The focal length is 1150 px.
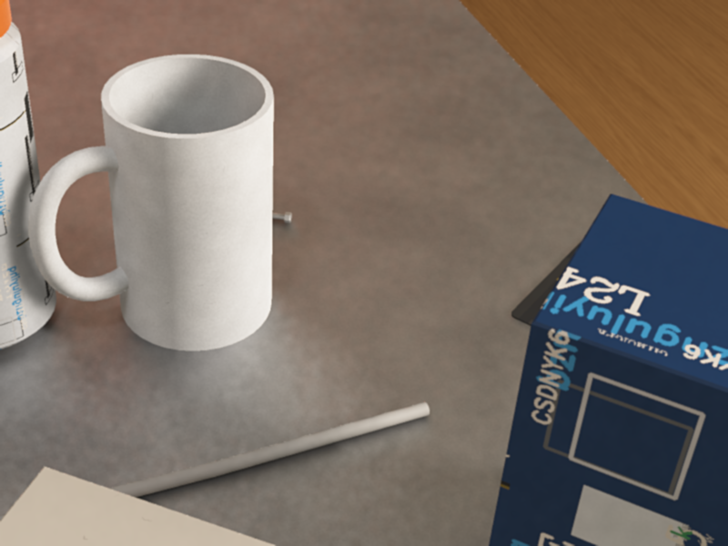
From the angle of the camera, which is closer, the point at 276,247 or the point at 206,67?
the point at 206,67

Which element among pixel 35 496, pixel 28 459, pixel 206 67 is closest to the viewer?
pixel 35 496

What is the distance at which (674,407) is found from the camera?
0.305 m

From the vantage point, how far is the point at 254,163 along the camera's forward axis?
1.482 ft

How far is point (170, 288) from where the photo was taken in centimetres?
47.3

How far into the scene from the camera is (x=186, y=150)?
1.415 feet

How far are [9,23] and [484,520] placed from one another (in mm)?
254

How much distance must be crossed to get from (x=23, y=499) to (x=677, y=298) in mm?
192

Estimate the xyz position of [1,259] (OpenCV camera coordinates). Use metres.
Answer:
(-0.144, -0.005, 0.455)

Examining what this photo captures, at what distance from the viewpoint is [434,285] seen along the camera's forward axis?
53.9 cm

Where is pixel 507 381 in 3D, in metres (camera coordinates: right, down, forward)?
(0.061, 0.046, 0.489)

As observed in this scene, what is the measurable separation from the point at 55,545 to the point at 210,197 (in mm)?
173

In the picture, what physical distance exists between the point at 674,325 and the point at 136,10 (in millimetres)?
527

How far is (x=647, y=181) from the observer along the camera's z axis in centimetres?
233.3

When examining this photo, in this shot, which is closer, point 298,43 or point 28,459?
point 28,459

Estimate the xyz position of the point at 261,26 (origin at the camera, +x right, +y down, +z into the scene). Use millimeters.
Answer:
(-66, -159, 741)

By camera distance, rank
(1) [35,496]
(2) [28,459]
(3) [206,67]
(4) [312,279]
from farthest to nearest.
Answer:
(4) [312,279] → (3) [206,67] → (2) [28,459] → (1) [35,496]

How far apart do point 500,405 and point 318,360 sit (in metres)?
0.079

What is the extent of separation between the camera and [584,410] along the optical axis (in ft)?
1.051

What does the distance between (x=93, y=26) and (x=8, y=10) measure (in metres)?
0.318

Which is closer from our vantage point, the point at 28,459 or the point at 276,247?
the point at 28,459

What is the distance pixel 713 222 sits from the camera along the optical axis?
7.317ft

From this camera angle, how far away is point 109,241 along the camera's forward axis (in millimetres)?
551
